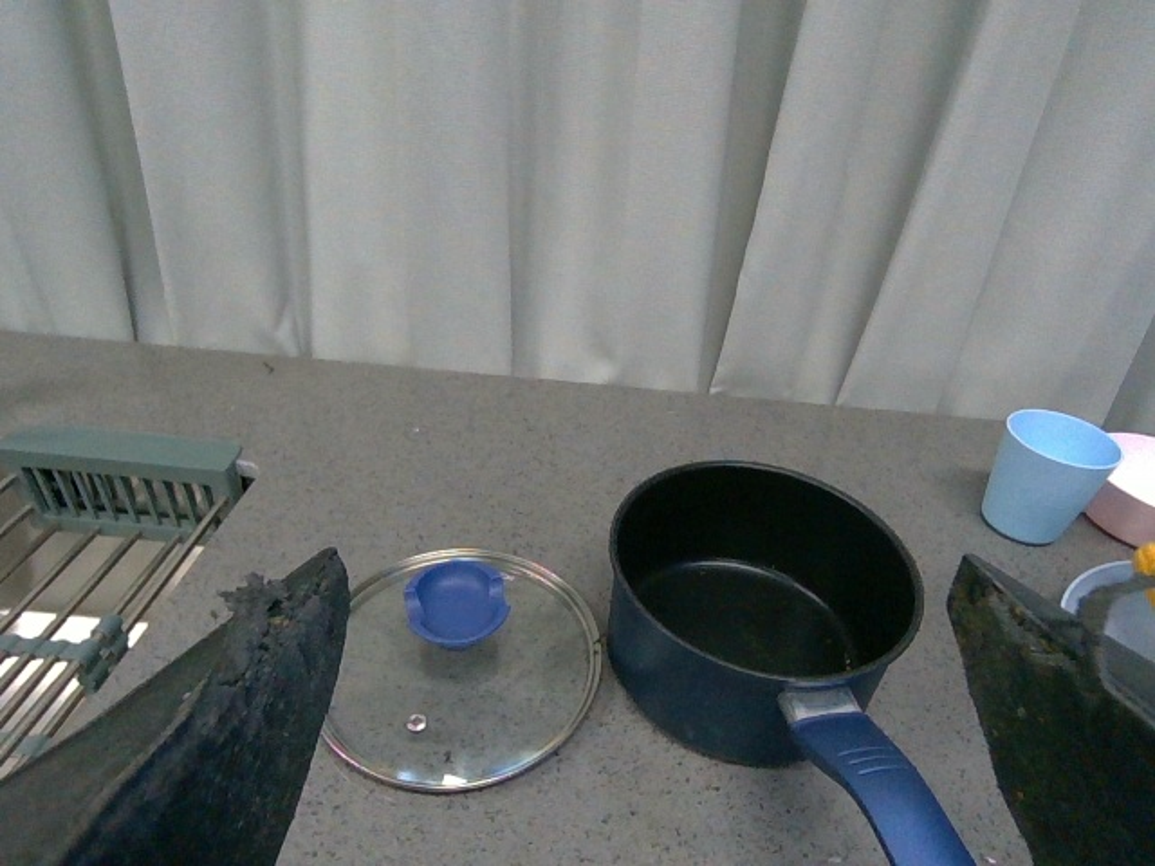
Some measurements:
how long the cup in real life ~10.5 centimetres.
How far off is the cup at (1056,459) from the grey dish rack at (110,513)? ~75.3 centimetres.
Which is farther out, the grey dish rack or the cup? The grey dish rack.
